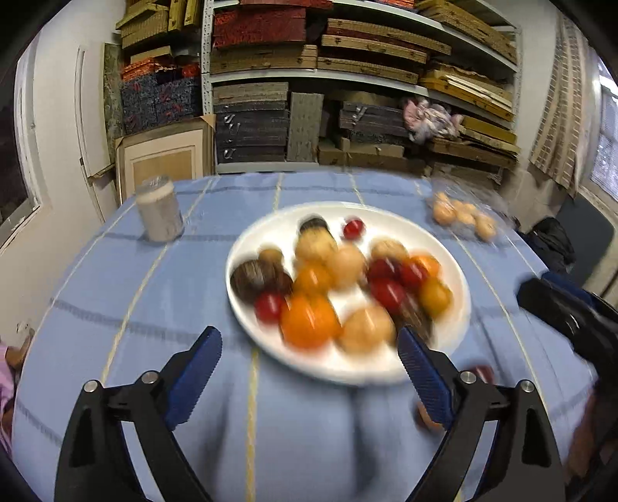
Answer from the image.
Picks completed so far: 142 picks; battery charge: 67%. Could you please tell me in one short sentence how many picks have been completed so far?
So far, 142 picks have been completed.

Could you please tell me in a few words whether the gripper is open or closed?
The gripper is open.

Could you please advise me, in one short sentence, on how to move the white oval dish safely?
Please keep it level and support it from both sides so that nothing rolls off.

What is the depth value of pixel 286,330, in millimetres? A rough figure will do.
178 millimeters.

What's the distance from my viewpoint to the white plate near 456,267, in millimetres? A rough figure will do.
242 millimeters.

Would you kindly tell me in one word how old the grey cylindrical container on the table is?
Unknown

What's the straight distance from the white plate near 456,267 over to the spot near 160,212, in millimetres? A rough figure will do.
388 millimeters.

